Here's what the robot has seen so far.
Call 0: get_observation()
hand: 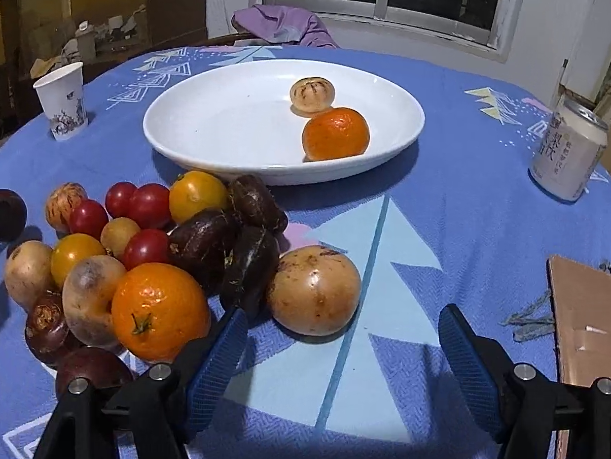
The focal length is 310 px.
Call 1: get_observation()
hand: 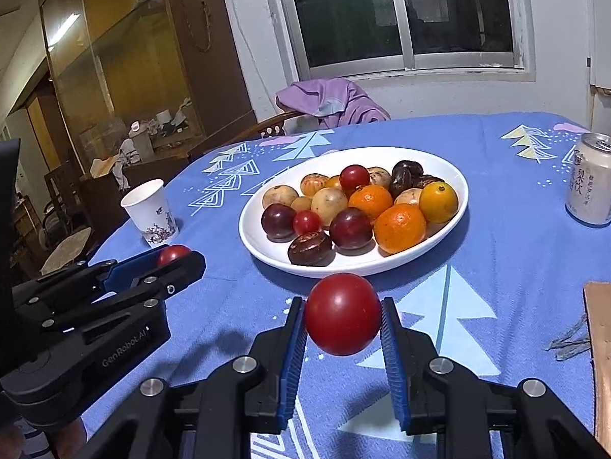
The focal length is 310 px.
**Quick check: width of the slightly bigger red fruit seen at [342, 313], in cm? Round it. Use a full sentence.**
From the image, the width of the slightly bigger red fruit seen at [342, 313] is estimated at 3 centimetres.

